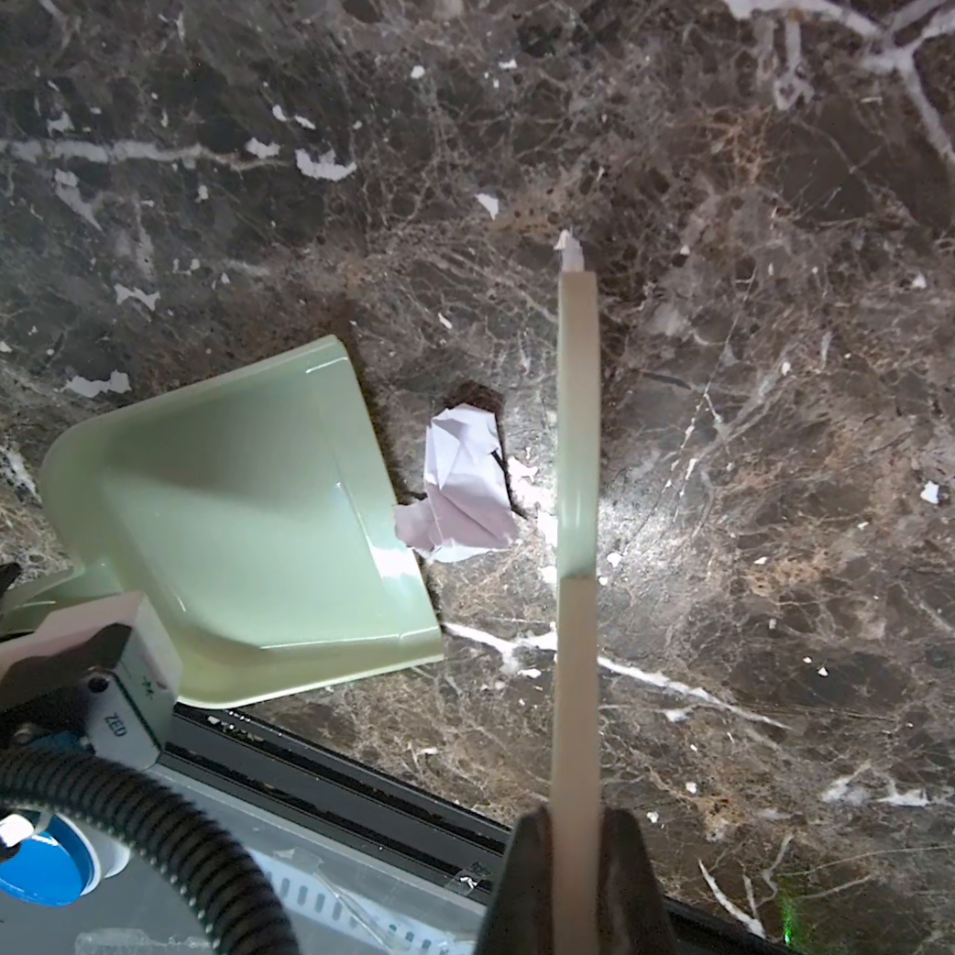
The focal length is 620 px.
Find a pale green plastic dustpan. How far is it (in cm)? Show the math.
Pixel: (217, 494)
Edge pixels: (148, 399), (249, 702)
Size in the image = √((249 − 148)² + (702 − 399)²) = 319 px
Real size ≈ 13.0 cm
Distance from the camera = focal length × real size ÷ size in the image = 620 × 13.0 ÷ 319 = 25.3 cm
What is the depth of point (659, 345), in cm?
21.2
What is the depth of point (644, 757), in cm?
28.2
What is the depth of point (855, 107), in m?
0.18
